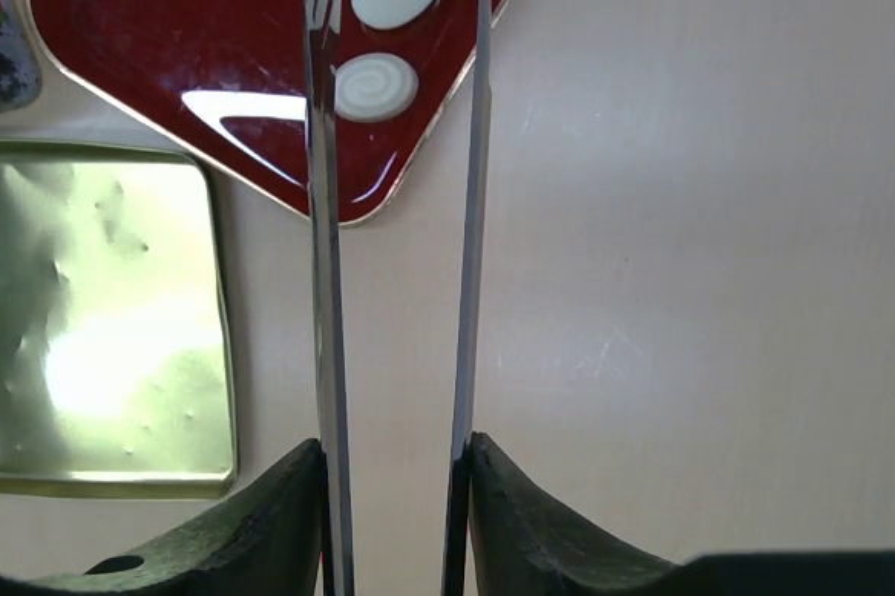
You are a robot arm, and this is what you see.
side-to-side offset of the red tray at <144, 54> from fingertips
left by 112mm
how far forward must the claw go to be level with the cream swirl disc at <376, 83>
~170mm
By how much, and which way, is the cream swirl disc at <376, 83> off to the side of the gripper?
left by 11mm
Along the tool's pointing axis, how far past the tip is the red tray?
~190mm
